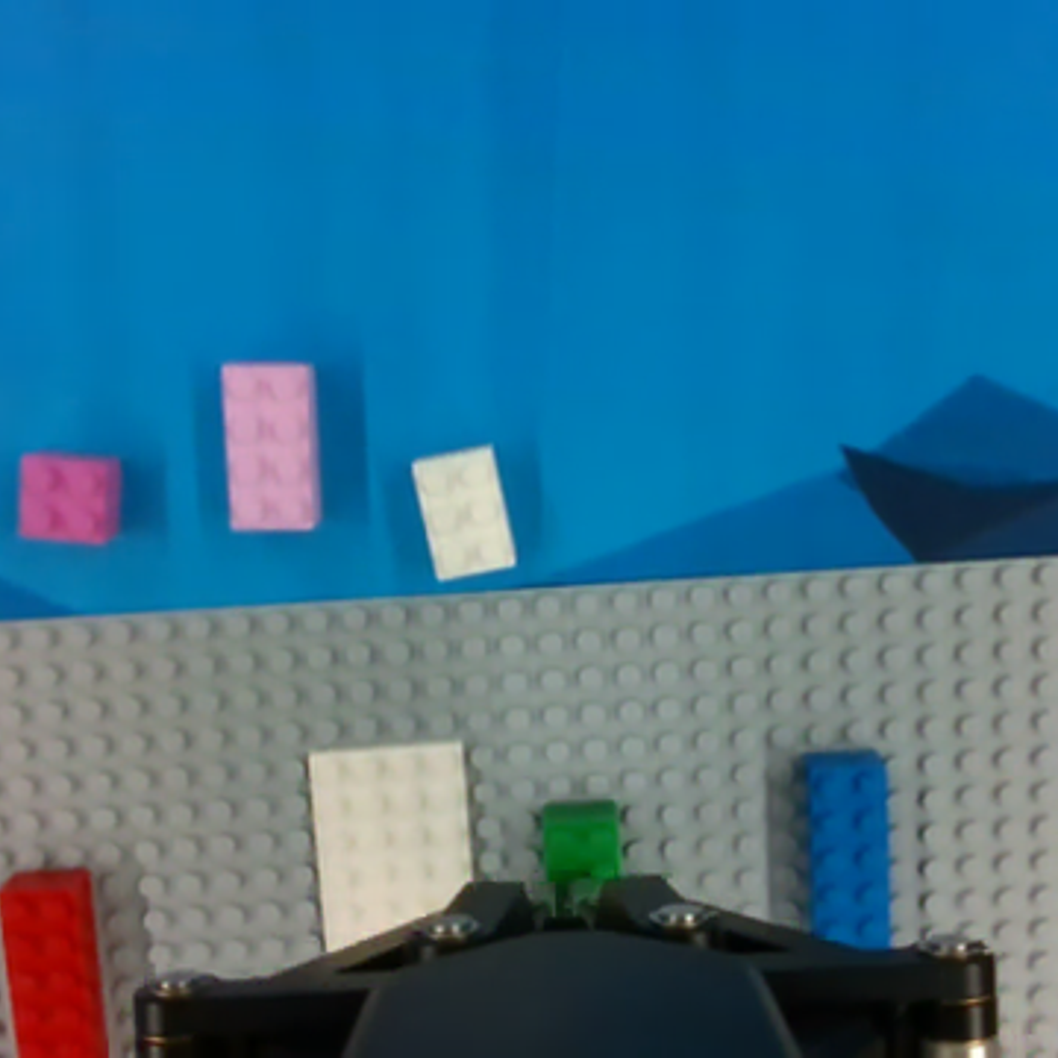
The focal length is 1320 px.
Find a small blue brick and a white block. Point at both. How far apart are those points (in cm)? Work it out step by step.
Small blue brick: at (844, 777), depth ~ 27.4 cm
White block: at (386, 792), depth ~ 28.1 cm
Gap in the image plane ~ 9.6 cm
Depth gap = 28.1 - 27.4 = 0.7 cm
Distance = sqrt(gap in the image plane**2 + depth gap**2) = sqrt(9.6**2 + 0.7**2) = 9.6 cm
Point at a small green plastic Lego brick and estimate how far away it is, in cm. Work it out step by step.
Pixel: (577, 821)
Opposite edges: (545, 844), (619, 838)
Span in pixels = sqrt((619 - 545)**2 + (844 - 838)**2) = 74 px
Physical span ~ 1.5 cm
Depth = focal length * physical span / span in pixels = 1320 * 1.5 / 74 = 26.8 cm
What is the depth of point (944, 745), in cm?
28.4
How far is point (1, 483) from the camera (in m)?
0.270
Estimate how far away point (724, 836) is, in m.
0.287
